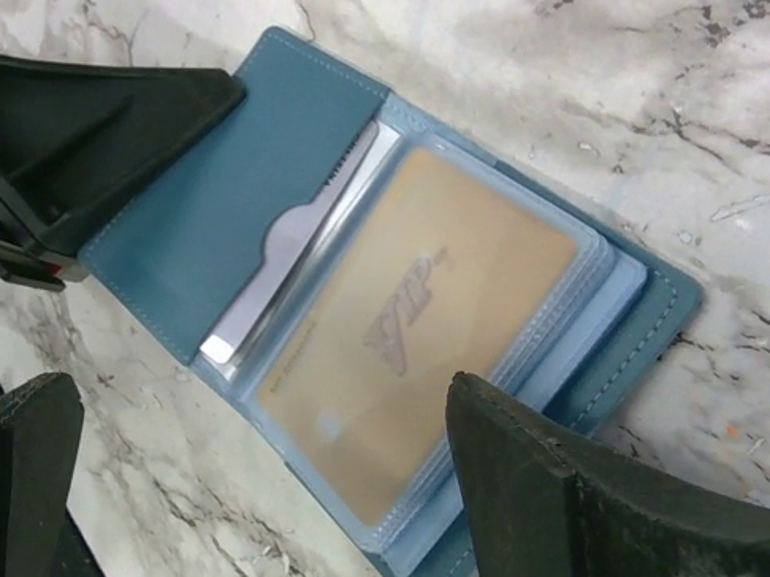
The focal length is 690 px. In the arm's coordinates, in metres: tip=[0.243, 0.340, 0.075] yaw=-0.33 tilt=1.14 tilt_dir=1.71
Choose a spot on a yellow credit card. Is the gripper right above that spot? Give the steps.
Yellow credit card: pixel (417, 328)
Where the gripper would land: (381, 379)
Offset right in the image ≈ 0.009 m
Offset up in the image ≈ 0.013 m
Image right, in the arm's axes = (cos(yaw), sin(yaw)) = (cos(-0.33), sin(-0.33)) = (0.946, -0.324)
Image up, in the arm's axes = (-sin(yaw), cos(yaw)) = (0.324, 0.946)
Move = offset right × image right + offset up × image up = 0.009 × (0.946, -0.324) + 0.013 × (0.324, 0.946) = (0.013, 0.009) m
Goal = tip + move = (0.243, 0.340) + (0.013, 0.009) = (0.256, 0.349) m
Distance to move = √(0.013² + 0.009²) = 0.016 m
Lined up (within 0.02 m)? 0.016 < 0.02, so yes
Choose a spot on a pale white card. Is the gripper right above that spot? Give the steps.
Pale white card: pixel (287, 262)
Where the gripper would land: (381, 379)
Offset right in the image ≈ -0.032 m
Offset up in the image ≈ 0.034 m
Image right, in the arm's axes = (cos(yaw), sin(yaw)) = (cos(-0.33), sin(-0.33)) = (0.946, -0.324)
Image up, in the arm's axes = (-sin(yaw), cos(yaw)) = (0.324, 0.946)
Move = offset right × image right + offset up × image up = -0.032 × (0.946, -0.324) + 0.034 × (0.324, 0.946) = (-0.019, 0.043) m
Goal = tip + move = (0.243, 0.340) + (-0.019, 0.043) = (0.224, 0.383) m
Distance to move = √((-0.019)² + 0.043²) = 0.047 m
Lined up (within 0.02 m)? 0.047 ≥ 0.02, so no
